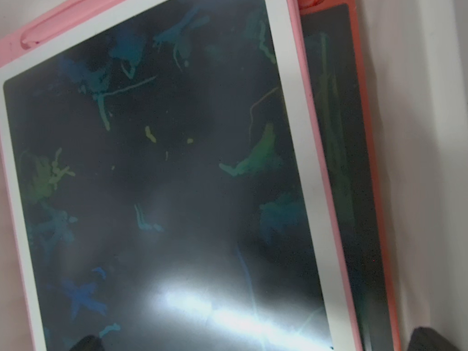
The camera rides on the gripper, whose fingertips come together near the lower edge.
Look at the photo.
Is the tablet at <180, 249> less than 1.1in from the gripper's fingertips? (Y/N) N
